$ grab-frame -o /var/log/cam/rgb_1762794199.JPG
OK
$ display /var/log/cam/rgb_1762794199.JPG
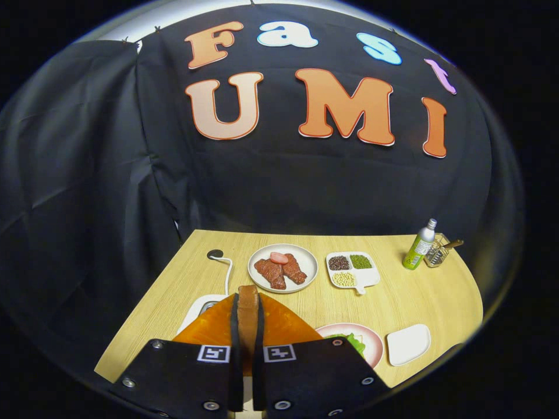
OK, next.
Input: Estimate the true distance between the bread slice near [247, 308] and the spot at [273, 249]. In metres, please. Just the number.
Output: 0.479
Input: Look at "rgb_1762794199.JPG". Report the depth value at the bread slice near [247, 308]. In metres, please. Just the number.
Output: 0.105
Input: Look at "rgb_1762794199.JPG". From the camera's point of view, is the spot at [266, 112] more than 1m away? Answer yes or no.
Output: No
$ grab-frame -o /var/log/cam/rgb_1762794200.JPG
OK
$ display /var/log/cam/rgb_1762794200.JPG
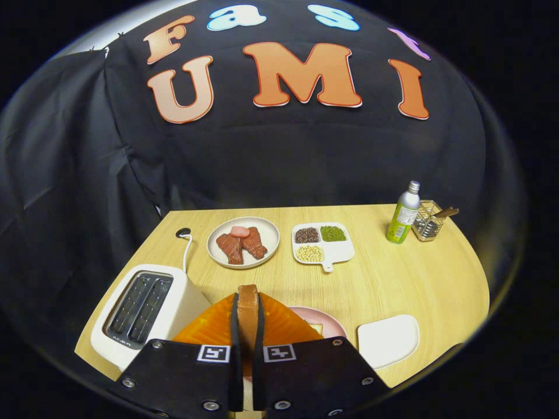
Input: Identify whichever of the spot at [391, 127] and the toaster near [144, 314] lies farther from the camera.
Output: spot at [391, 127]
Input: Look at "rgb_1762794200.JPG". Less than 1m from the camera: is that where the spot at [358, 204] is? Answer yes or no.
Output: Yes
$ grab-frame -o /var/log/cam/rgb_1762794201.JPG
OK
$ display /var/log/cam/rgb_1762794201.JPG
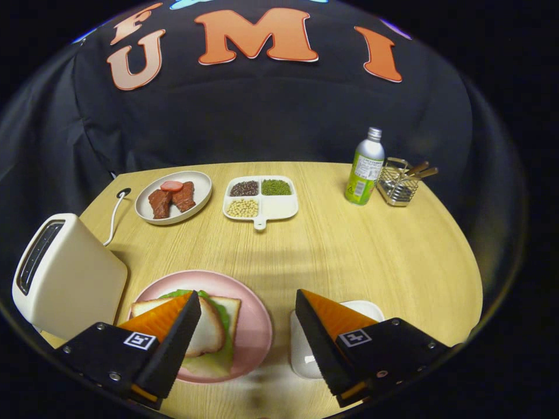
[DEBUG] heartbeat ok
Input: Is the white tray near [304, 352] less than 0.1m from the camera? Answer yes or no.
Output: No
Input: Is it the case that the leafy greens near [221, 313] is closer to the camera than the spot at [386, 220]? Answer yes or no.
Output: Yes
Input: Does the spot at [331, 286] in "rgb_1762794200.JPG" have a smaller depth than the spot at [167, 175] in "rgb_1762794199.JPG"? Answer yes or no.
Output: Yes
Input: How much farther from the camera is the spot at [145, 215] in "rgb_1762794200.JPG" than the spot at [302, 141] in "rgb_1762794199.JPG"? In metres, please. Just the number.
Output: 0.130
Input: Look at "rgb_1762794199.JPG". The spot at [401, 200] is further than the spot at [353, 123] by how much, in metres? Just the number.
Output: 0.116
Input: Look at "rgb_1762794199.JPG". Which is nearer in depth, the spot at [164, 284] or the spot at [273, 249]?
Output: spot at [164, 284]
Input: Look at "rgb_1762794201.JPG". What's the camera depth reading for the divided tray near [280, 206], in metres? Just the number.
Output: 0.403
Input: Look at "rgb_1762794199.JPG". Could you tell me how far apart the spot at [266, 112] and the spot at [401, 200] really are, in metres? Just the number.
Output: 0.660
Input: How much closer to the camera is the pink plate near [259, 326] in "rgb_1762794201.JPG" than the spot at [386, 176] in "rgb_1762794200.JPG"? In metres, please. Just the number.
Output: 0.455
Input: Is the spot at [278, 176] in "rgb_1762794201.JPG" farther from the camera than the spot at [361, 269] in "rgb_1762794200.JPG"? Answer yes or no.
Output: Yes
